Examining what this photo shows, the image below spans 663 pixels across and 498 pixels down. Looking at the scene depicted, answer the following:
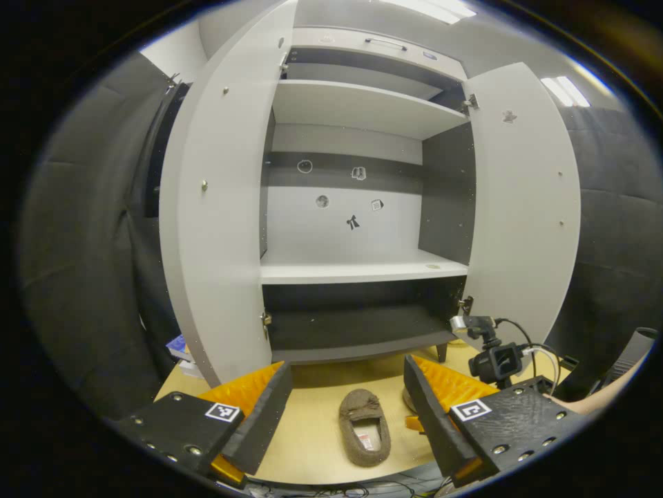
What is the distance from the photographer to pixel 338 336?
19.23 inches

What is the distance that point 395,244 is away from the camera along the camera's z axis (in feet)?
1.989

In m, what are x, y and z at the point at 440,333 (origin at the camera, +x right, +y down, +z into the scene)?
(0.272, 0.239, 0.466)

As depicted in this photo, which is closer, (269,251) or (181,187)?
(181,187)

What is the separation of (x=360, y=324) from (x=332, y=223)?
12.27 inches

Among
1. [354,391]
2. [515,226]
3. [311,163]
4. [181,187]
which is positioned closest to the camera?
[181,187]

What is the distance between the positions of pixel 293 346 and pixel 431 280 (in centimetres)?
42.4

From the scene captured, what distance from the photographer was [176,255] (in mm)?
114

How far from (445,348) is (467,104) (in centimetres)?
73.1

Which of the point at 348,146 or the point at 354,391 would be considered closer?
the point at 354,391

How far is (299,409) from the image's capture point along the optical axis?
0.350m

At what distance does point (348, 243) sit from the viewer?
59.2 centimetres

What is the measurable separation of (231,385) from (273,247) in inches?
19.69

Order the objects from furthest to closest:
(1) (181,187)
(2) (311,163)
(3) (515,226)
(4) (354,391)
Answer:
1. (2) (311,163)
2. (4) (354,391)
3. (3) (515,226)
4. (1) (181,187)

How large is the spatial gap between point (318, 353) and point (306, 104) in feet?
2.092

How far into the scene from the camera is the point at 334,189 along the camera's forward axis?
1.857 ft

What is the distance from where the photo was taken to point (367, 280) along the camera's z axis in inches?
15.53

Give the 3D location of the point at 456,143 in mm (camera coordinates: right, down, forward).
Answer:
(317, -310, 438)

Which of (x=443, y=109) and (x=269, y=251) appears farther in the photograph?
(x=269, y=251)

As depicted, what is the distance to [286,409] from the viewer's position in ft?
1.140

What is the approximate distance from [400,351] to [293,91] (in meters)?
0.682

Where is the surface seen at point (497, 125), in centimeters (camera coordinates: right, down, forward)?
(34.8, -30.3, 29.4)

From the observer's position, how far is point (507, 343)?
11.86 inches
